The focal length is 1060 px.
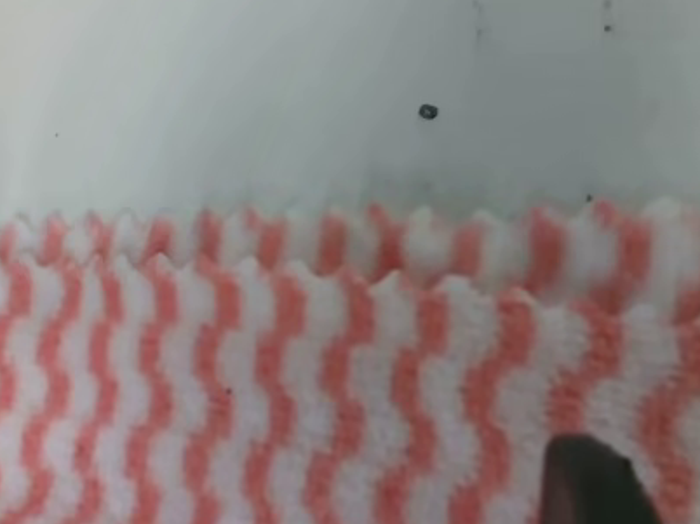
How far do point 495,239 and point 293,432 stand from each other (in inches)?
2.09

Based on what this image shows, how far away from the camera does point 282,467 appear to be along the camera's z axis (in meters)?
0.20

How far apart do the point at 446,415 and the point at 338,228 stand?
0.154 ft

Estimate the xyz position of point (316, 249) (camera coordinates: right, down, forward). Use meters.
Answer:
(-0.007, -0.003, 0.217)

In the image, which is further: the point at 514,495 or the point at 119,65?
the point at 119,65

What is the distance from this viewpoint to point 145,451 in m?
0.22

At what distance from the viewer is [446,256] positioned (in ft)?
0.67

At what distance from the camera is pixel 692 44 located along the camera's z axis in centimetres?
19.4

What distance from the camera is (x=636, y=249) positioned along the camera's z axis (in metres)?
0.19

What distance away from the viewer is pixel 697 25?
194 millimetres

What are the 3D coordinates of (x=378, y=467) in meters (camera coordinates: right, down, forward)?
(0.005, 0.038, 0.196)

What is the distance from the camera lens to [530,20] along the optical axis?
8.17 inches

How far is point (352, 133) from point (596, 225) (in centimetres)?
5.5

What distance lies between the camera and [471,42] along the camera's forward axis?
212 mm

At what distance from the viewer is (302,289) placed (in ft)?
0.68

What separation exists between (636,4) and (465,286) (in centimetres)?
6.0

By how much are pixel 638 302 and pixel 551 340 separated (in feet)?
0.05

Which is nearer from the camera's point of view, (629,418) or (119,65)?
(629,418)

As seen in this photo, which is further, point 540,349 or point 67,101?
point 67,101

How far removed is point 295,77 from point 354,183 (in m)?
0.03

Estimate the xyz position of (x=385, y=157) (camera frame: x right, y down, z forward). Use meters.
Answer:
(0.007, -0.021, 0.215)
